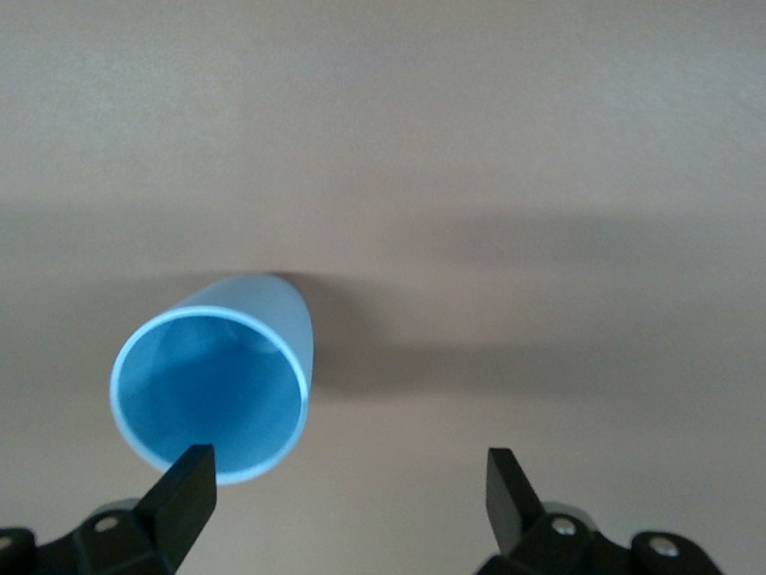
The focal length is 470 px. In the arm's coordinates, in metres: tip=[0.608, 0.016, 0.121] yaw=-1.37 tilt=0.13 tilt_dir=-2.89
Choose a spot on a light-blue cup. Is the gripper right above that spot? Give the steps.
Light-blue cup: at (213, 371)
Going straight down, the gripper lands at: (364, 336)
Offset right in the image: about -0.086 m
Offset up in the image: about -0.011 m
Image right, in the arm's axes = (cos(yaw), sin(yaw)) = (cos(-1.37), sin(-1.37)) = (0.199, -0.980)
Image up, in the arm's axes = (-sin(yaw), cos(yaw)) = (0.980, 0.199)
Move = offset right * image right + offset up * image up = -0.086 * (0.199, -0.980) + (-0.011) * (0.980, 0.199) = (-0.028, 0.082) m
New position = tip + move = (0.608, 0.016) + (-0.028, 0.082) = (0.580, 0.098) m
Length of the move = sqrt((-0.028)^2 + 0.082^2) = 0.087 m
Lined up (within 0.02 m)? 0.087 >= 0.02, so no
